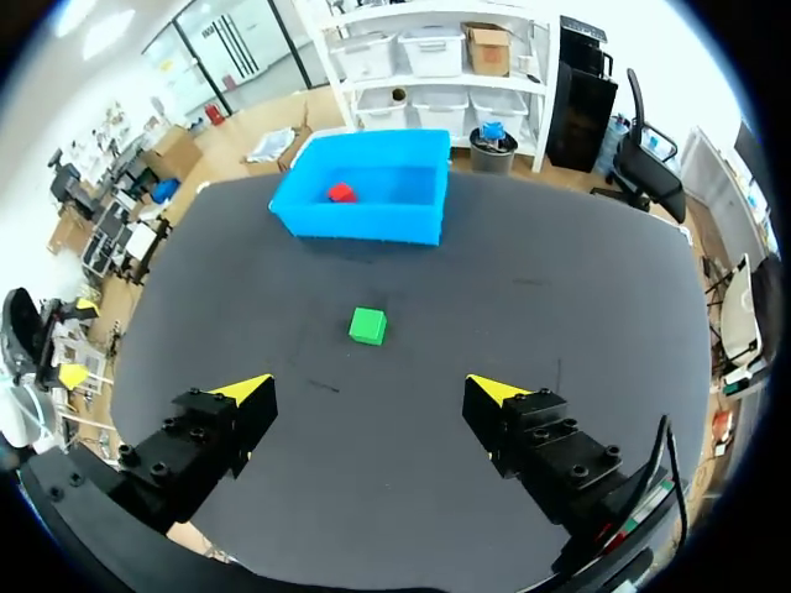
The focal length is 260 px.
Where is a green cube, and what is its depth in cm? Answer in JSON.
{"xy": [368, 321], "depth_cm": 25.8}
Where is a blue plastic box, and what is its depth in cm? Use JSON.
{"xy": [393, 169], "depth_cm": 38.7}
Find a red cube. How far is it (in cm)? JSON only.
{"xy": [341, 192], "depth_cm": 34.7}
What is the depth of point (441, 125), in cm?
119.6
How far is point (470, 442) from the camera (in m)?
0.211
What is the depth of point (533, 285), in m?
0.265
